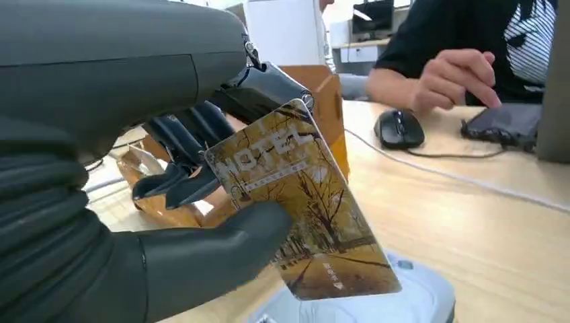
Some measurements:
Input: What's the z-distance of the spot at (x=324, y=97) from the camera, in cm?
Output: 24.4 cm
